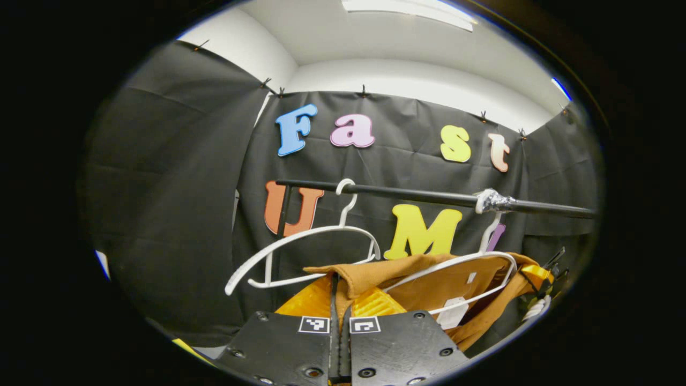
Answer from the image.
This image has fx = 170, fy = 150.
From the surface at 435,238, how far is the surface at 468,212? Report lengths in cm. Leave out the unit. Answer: 21.5
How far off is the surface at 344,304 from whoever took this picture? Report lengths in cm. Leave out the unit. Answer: 8.7
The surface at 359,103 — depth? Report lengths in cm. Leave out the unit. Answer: 80.6
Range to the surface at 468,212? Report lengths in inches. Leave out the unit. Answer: 24.9
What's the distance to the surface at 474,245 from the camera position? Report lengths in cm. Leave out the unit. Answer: 60.7
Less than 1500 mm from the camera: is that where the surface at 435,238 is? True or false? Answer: True
